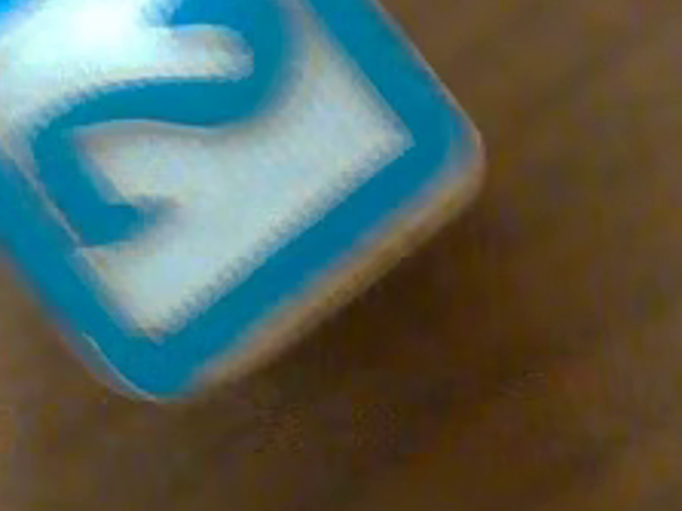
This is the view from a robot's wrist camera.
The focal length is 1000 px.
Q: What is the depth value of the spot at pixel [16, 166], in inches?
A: I'd estimate 2.8 in.
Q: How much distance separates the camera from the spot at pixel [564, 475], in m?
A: Maybe 0.095 m.
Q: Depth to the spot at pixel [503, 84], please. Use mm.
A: Around 97 mm.
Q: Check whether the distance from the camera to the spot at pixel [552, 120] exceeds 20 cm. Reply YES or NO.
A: NO
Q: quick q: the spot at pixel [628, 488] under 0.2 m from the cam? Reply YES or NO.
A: YES
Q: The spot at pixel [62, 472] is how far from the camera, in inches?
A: It's about 4.0 in away.
